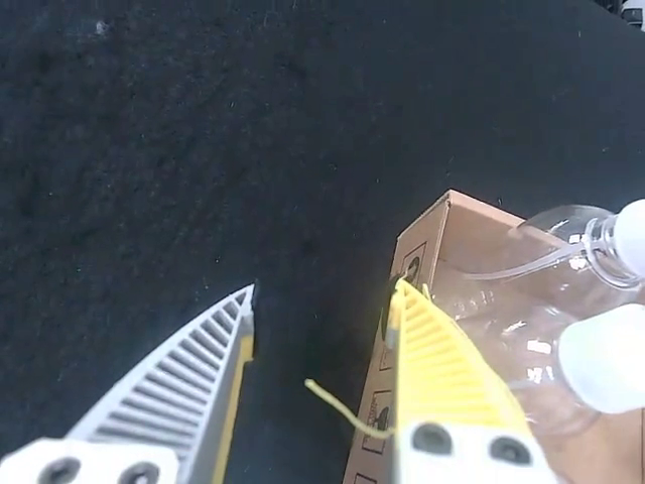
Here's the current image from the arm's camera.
pixel 53,433 depth value (inches) = 7
measured depth of pixel 176,256 (inches) = 8
depth of pixel 368,422 (inches) = 7
foreground pick, pixel 463,108 vs pixel 348,440 = pixel 348,440
camera-to-pixel 623,26 distance (inches) = 13
